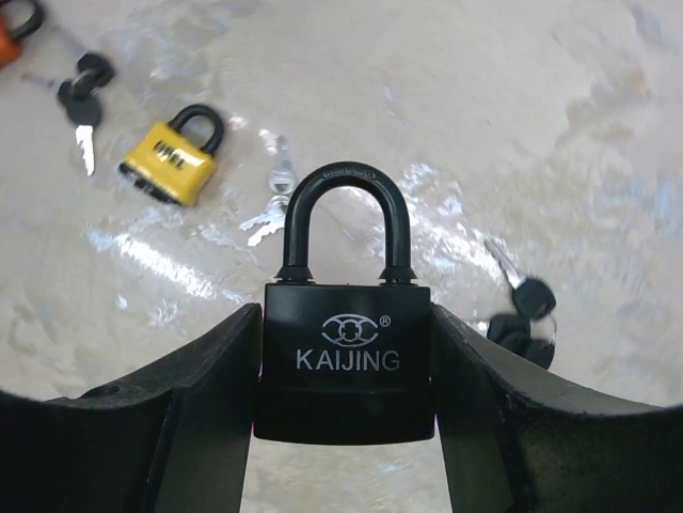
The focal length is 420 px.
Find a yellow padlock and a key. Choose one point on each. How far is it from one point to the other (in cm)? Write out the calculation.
Yellow padlock: pixel (172, 170), depth ≈ 26.3 cm
Key: pixel (283, 176), depth ≈ 28.8 cm
Difference across the image ≈ 6.6 cm
Depth difference = 28.8 - 26.3 = 2.5 cm
Total distance = √(difference across the image² + depth difference²) = √(6.6² + 2.5²) = 7.1 cm
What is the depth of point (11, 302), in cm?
29.9
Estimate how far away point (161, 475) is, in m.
0.065
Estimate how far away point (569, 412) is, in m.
0.059
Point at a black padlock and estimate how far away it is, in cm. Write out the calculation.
Location: (345, 382)
Opposite edges: (344, 162), (344, 444)
Span in pixels = 444 - 162 = 282 px
Real span ≈ 8.6 cm
Depth = focal length × real span / span in pixels = 420 × 8.6 / 282 = 12.8 cm
